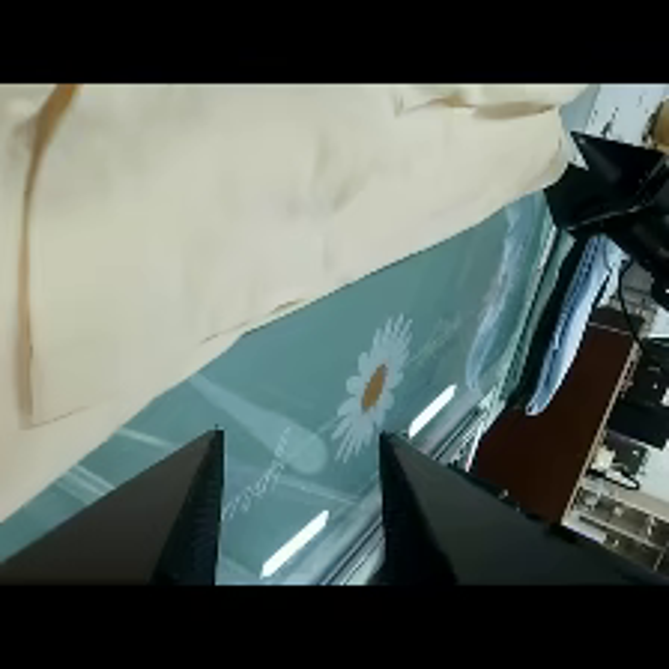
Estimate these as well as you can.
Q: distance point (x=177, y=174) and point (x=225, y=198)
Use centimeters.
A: ~3.4 centimeters
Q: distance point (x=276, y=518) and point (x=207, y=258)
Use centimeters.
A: ~22.7 centimeters
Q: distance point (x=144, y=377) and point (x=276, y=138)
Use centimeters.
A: ~11.5 centimeters
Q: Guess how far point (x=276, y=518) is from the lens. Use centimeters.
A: ~46.5 centimeters
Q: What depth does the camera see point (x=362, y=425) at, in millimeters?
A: ~547 millimeters
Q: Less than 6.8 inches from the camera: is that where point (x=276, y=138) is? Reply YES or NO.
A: NO
